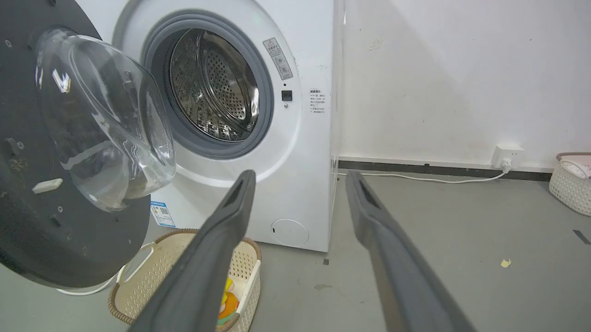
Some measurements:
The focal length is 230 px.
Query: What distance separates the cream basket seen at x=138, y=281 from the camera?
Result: 20.3 inches
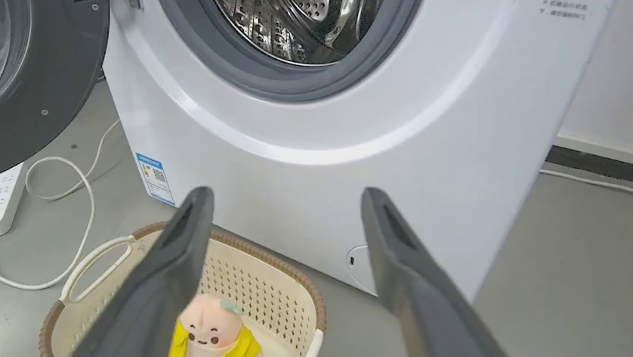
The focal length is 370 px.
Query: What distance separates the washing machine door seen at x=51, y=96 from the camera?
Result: 17.5 inches
